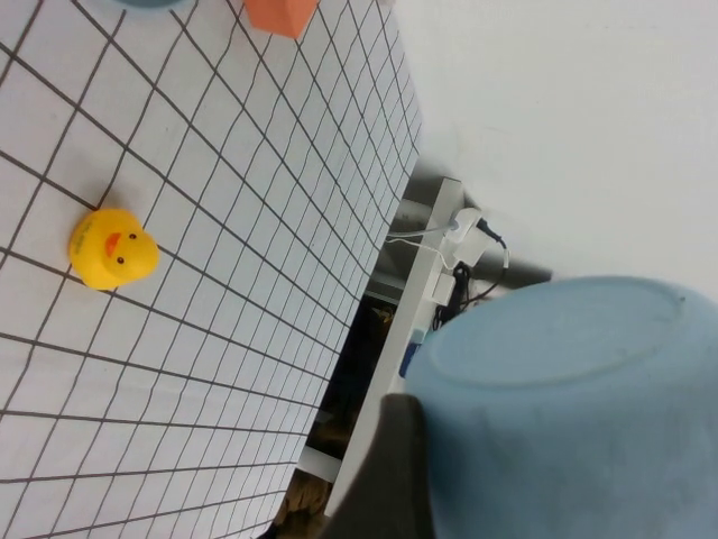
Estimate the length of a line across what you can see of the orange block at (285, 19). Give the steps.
Actual size ≈ 4.3 cm
Edge pixels: (249, 19), (309, 19)
Size in pixels = 309 - 249 = 60 px
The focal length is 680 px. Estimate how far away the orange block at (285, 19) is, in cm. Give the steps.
Distance = focal length × actual size / size in pixels = 680 × 4.3 / 60 = 48.7 cm
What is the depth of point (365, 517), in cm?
7.8
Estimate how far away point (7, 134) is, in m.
0.339
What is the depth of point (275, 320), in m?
0.697
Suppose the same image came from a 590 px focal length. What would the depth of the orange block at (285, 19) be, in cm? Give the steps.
Distance = focal length × actual size / size in pixels = 590 × 4.3 / 60 = 42.3 cm
